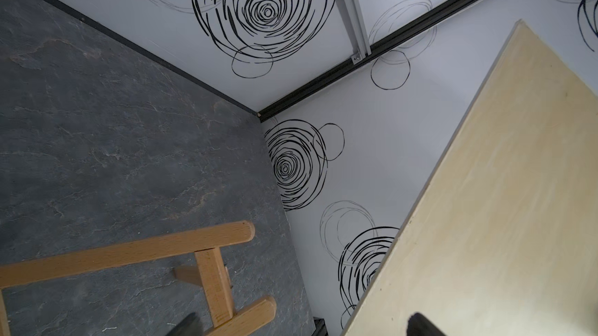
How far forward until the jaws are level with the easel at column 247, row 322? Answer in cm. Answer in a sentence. For the fingertips to be even with the easel at column 247, row 322, the arm must advance 6.7 cm.
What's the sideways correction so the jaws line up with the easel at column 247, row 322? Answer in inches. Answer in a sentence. The off-center distance of the easel at column 247, row 322 from the gripper centerline is 2.0 in left.
